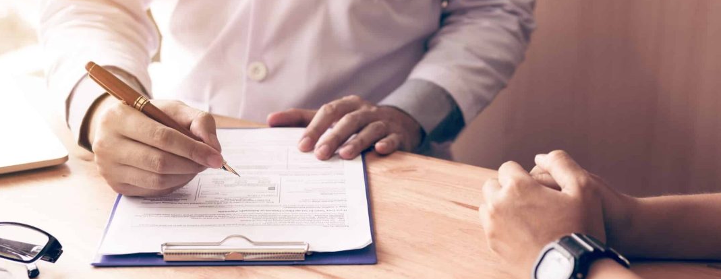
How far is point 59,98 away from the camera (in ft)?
3.47

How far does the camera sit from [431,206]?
2.65ft

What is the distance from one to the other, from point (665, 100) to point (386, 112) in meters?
0.73

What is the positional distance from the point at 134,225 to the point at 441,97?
2.08ft

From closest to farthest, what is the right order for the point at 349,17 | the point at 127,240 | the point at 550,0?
the point at 127,240 → the point at 349,17 → the point at 550,0

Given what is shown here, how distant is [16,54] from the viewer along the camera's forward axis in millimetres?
1919

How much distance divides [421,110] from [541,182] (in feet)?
1.42

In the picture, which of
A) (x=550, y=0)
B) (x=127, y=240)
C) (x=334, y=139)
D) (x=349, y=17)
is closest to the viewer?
(x=127, y=240)

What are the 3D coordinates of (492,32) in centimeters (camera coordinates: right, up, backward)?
(26, 21, -130)

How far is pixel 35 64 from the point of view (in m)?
1.90

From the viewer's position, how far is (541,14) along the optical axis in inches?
62.2

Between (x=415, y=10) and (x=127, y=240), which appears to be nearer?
(x=127, y=240)

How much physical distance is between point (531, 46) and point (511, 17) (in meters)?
0.34

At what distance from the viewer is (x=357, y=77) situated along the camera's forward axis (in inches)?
51.9

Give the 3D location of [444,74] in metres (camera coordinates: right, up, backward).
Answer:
(0.15, 0.12, -1.22)

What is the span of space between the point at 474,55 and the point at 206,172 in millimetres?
597

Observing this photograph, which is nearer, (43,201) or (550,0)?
(43,201)

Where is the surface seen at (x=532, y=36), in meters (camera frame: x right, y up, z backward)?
(0.42, 0.25, -1.62)

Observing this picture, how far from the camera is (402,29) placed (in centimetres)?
130

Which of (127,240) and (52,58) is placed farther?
(52,58)

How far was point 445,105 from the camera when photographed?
1.21m

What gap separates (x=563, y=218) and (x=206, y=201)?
16.1 inches

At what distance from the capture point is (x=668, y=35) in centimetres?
142
